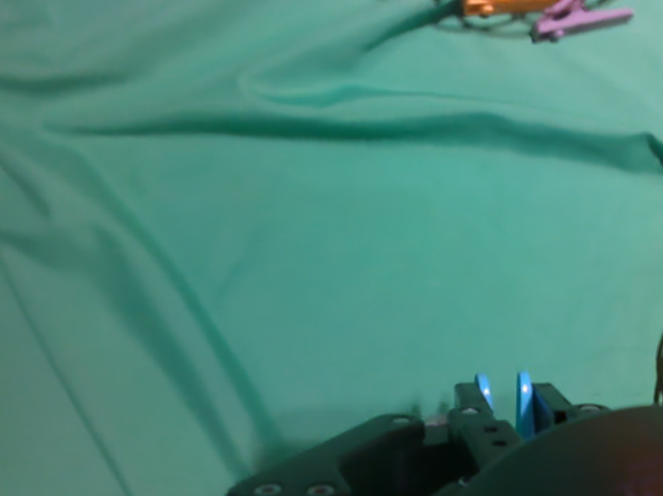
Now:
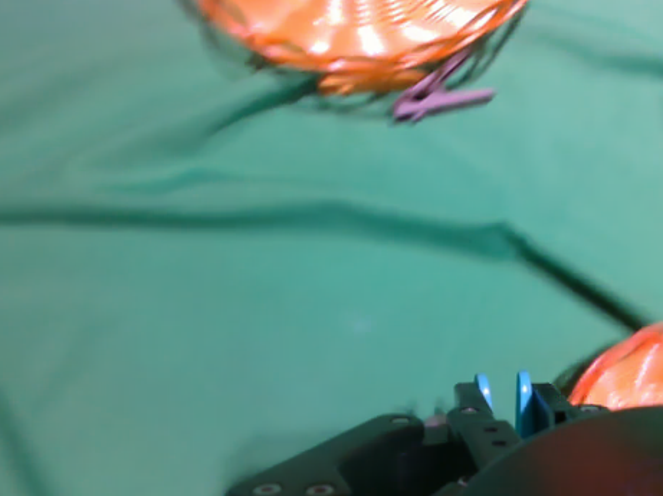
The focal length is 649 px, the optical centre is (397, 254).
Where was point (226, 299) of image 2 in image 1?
[381, 206]
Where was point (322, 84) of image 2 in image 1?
[469, 2]
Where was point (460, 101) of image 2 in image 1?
[600, 20]
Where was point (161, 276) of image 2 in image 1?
[322, 184]
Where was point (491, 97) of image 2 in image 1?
[629, 16]
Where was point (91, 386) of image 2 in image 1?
[264, 280]
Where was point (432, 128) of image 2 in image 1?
[571, 46]
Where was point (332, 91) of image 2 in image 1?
[475, 11]
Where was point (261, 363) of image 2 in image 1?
[414, 264]
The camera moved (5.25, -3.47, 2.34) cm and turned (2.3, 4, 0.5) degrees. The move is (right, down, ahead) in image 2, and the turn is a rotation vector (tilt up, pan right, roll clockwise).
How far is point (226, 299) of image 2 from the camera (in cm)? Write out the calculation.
Same point in image 1: (381, 206)
Lens distortion: small
Without the rotation = (381, 206) rotated by (-2.3, -4, -0.5) degrees = (335, 232)
Shift in x = 335 - 226 = 109 px
Pixels from centre = 335 - 397 = -62 px
Depth = (focal length * move right - pixels from centre * move ahead) / shift = (649 * 5.25 - (-62) * 2.34) / 109 = (3407.25 - (-145.08)) / 109 = 3552.33 / 109 = 32.6 cm
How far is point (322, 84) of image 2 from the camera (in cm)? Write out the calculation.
Same point in image 1: (469, 2)
Lens distortion: small
Without the rotation = (469, 2) rotated by (-2.3, -4, -0.5) degrees = (421, 32)
Shift in x = 421 - 322 = 99 px
Pixels from centre = 421 - 397 = 24 px
Depth = (focal length * move right - pixels from centre * move ahead) / shift = (649 * 5.25 - 24 * 2.34) / 99 = (3407.25 - 56.16) / 99 = 3351.09 / 99 = 33.8 cm
